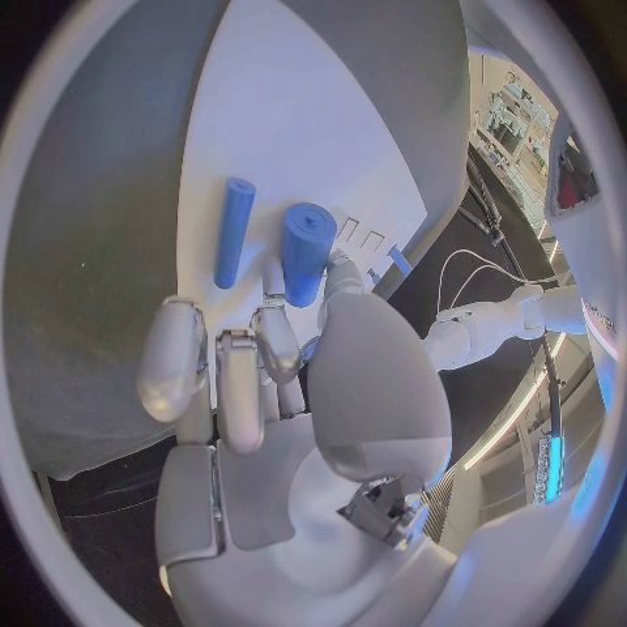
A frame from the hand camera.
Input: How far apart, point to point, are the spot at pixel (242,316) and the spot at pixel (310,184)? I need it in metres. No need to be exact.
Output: 0.10m.
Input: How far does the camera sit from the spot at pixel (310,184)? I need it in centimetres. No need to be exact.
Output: 10cm.
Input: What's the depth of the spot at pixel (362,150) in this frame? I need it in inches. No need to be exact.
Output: 4in.
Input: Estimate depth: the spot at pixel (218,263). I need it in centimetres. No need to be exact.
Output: 9cm.
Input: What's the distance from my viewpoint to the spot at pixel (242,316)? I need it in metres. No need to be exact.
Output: 0.15m.
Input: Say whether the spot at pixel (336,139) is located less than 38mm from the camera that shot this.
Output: No.
